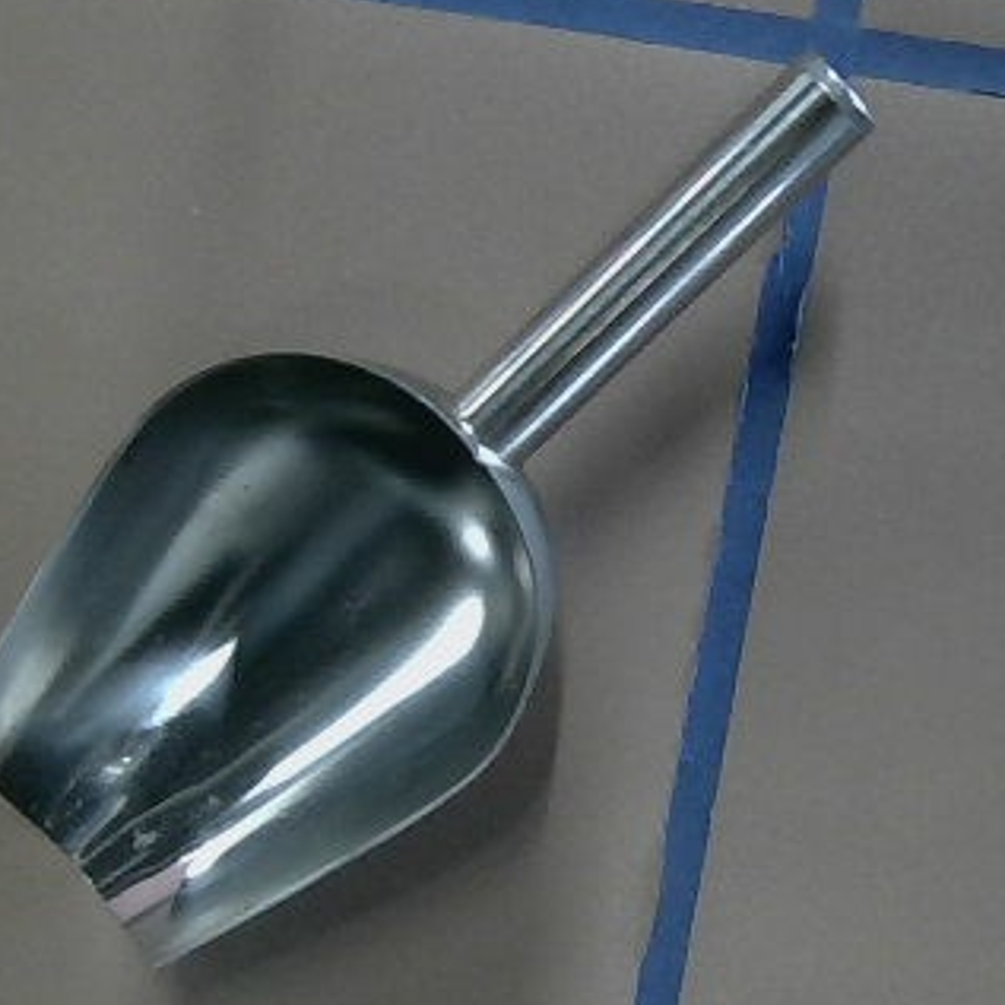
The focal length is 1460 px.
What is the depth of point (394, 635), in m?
0.288
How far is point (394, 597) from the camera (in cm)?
28.6
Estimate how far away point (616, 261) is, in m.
0.260
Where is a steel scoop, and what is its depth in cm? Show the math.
Pixel: (277, 641)
Endpoints: (50, 839), (850, 89)
Size in the image = sqrt((850 - 50)**2 + (839 - 89)**2) = 1097 px
Real size ~ 21.6 cm
Depth = focal length * real size / size in the image = 1460 * 21.6 / 1097 = 28.7 cm
